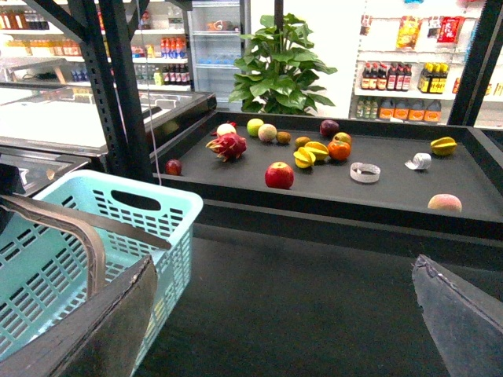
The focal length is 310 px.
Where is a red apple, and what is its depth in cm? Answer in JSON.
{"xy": [278, 173], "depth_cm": 97.8}
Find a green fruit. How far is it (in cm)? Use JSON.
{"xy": [254, 125], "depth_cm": 140.0}
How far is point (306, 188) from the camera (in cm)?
100.3
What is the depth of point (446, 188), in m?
0.976
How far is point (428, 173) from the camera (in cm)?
106.8
